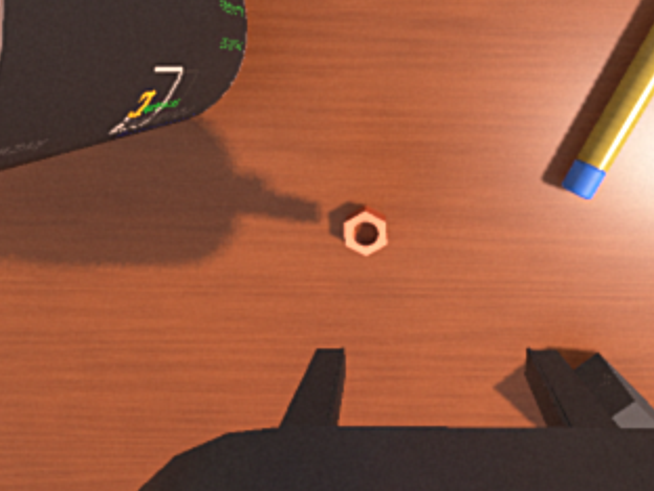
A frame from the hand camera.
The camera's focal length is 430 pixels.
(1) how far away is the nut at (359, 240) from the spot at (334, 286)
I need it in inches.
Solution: approximately 1.0 inches
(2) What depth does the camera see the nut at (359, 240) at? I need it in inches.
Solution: approximately 6.8 inches
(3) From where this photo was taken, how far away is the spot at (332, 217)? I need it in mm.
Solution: approximately 176 millimetres
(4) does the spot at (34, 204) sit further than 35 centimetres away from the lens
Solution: no
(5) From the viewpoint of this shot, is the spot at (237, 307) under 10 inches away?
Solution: yes
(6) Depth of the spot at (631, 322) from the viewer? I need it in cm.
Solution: approximately 17.7 centimetres
